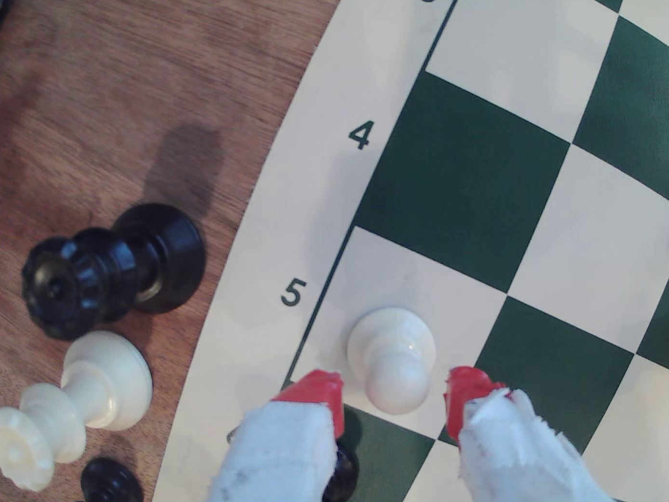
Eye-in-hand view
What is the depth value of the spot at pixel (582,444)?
The z-distance from the camera to the spot at pixel (582,444) is 13.0 cm.

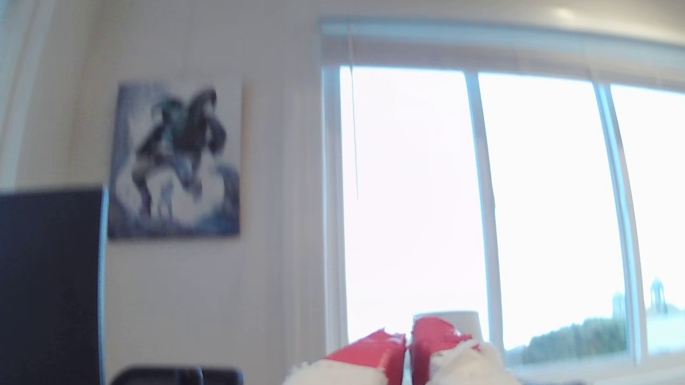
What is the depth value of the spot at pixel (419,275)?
The z-distance from the camera to the spot at pixel (419,275) is 157.1 cm.

